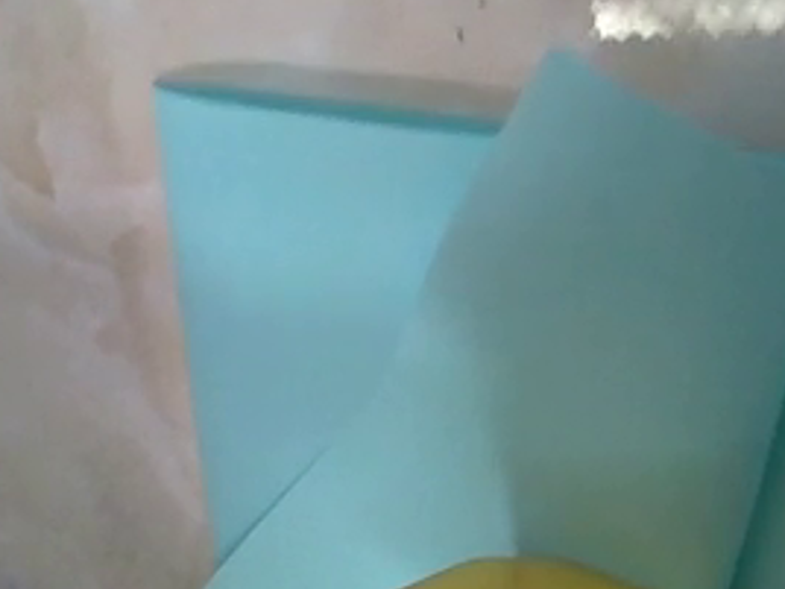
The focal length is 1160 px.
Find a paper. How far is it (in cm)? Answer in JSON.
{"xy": [581, 397], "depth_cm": 8.5}
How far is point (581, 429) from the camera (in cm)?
8.6
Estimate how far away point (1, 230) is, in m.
0.142
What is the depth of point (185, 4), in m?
0.108
